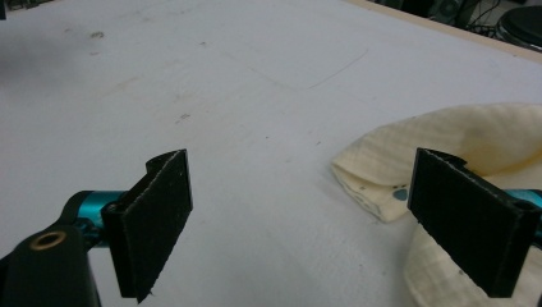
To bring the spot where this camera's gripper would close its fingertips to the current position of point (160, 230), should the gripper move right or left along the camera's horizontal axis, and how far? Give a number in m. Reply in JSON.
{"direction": "left", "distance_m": 0.040}

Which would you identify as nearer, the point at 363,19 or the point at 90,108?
the point at 90,108

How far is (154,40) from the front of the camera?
1.210 feet

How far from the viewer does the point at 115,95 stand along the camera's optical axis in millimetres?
287

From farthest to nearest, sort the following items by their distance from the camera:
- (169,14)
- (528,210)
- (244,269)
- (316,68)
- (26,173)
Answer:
(169,14) → (316,68) → (26,173) → (244,269) → (528,210)

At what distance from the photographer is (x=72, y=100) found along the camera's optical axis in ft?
0.93

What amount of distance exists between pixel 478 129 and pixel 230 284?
0.534ft

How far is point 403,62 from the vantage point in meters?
0.32

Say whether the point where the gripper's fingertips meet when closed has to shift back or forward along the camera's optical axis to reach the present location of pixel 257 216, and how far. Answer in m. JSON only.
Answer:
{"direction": "forward", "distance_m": 0.077}

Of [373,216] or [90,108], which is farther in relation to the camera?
[90,108]

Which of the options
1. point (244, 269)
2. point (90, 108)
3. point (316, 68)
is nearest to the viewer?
point (244, 269)

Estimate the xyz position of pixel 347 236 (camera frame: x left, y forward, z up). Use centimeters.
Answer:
(-4.9, 17.8, -5.3)

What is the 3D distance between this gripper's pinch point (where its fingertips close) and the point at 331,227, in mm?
88

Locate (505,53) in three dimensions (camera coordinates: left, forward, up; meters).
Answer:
(-0.281, 0.330, 0.119)

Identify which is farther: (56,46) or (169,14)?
(169,14)

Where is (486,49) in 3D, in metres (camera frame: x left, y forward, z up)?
(-0.264, 0.337, 0.127)

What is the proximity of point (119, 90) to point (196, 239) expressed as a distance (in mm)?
202

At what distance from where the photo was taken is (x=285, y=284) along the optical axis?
0.522 ft

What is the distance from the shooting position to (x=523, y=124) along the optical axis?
0.453ft

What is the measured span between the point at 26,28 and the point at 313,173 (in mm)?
474

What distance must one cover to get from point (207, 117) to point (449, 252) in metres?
0.22

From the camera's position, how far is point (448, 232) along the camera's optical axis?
8.3cm

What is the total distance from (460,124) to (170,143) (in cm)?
20.9

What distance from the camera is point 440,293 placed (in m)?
0.15

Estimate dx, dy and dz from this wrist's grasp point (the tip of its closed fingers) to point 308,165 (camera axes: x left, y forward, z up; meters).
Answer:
(-0.021, 0.106, -0.003)

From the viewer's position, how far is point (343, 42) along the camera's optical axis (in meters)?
0.35

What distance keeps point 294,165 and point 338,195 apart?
41 mm
